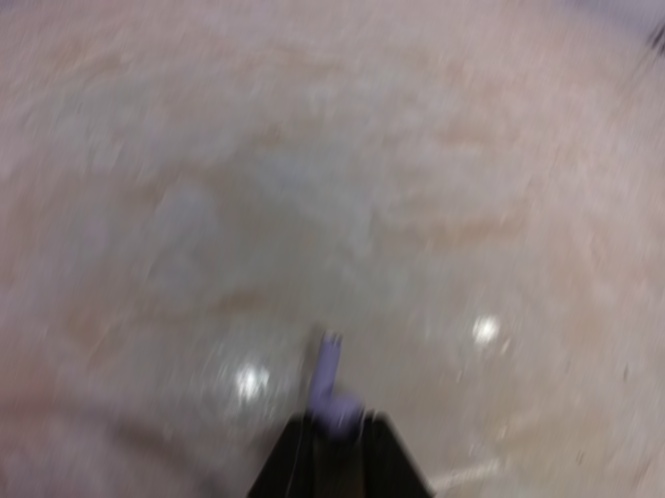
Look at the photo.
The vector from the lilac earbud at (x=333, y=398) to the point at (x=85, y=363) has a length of 8.1 centimetres.
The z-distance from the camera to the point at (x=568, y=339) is 12.2 centimetres.
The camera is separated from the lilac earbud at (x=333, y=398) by 10.0 centimetres.
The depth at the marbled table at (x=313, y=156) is 14.7 centimetres.
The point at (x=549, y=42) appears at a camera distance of 25.4 centimetres.
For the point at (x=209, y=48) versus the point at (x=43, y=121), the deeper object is the point at (x=209, y=48).
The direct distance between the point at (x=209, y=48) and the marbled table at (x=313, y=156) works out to 10.2 centimetres.
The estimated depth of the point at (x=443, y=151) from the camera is 15.8 centimetres.
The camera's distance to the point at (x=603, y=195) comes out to 16.5 centimetres.
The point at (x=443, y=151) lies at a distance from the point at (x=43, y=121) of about 20.3 centimetres.
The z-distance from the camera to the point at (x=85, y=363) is 9.7 centimetres.
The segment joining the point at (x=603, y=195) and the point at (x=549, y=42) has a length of 18.6 centimetres.
